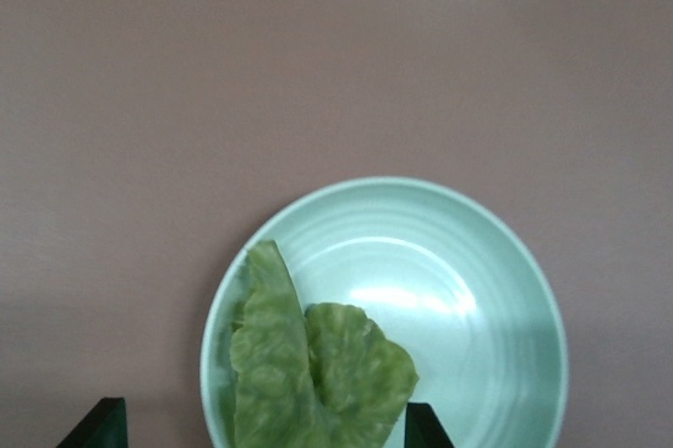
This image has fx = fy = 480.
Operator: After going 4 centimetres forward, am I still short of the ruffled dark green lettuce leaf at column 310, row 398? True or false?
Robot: true
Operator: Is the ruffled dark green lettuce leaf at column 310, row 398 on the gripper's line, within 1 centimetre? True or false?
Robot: false
